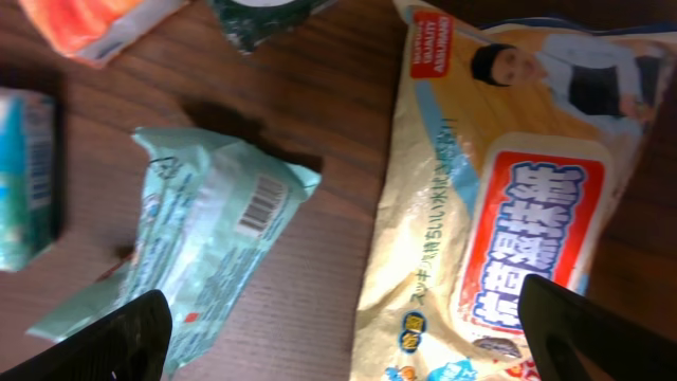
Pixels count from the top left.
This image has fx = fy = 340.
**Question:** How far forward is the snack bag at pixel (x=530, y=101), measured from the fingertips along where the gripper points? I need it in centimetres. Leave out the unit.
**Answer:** 6.6

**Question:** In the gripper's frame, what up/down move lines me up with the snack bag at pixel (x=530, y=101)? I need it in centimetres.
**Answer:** 4.7 up

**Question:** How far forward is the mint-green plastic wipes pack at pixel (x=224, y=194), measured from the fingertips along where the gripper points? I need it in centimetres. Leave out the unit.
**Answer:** 5.7

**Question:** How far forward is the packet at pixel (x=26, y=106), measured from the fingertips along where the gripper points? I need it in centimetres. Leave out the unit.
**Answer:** 7.0

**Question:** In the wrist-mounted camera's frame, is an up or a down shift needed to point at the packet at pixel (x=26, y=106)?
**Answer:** up

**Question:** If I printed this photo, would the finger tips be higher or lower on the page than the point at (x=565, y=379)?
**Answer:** higher

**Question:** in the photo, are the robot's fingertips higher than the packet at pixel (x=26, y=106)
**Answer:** no

